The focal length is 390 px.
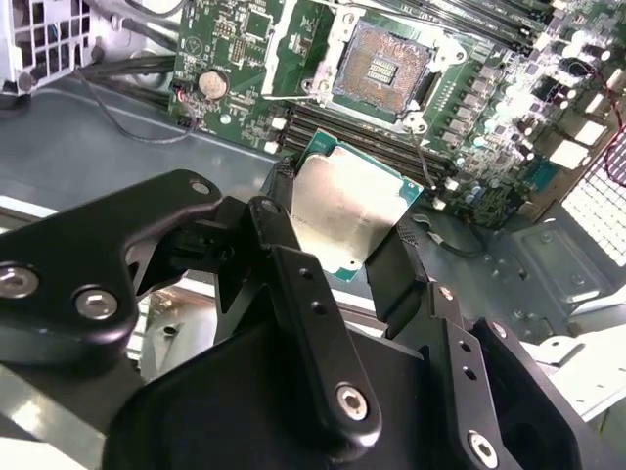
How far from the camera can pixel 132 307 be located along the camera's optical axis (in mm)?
66

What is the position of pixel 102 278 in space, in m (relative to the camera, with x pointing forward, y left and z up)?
(0.067, 0.037, -0.008)

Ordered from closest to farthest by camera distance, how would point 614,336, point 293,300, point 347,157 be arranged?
1. point 293,300
2. point 347,157
3. point 614,336

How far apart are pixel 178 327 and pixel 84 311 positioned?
392 millimetres

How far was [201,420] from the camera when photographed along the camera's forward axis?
57 millimetres

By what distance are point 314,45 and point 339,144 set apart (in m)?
0.164

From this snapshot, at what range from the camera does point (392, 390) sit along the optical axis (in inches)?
3.16

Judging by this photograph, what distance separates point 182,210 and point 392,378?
6.3 centimetres

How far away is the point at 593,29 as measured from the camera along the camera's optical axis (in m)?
0.259

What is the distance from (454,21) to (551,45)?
0.072 metres

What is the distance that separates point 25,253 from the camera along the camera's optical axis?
0.212 ft

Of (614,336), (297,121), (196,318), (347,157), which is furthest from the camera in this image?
(196,318)

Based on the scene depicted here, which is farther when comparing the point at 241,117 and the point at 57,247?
the point at 241,117

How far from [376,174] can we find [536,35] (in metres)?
0.194

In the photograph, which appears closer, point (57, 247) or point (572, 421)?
point (57, 247)

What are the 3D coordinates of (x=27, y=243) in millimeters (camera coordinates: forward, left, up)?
(66, 49, -2)

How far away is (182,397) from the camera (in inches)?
2.33

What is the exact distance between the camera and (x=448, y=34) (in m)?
0.262

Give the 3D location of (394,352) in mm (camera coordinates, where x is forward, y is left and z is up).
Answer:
(92, -20, -29)

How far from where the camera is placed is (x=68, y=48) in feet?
0.839

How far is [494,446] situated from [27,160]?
0.839 feet

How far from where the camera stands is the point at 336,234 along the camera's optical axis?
15.5 centimetres

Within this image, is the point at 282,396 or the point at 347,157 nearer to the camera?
the point at 282,396
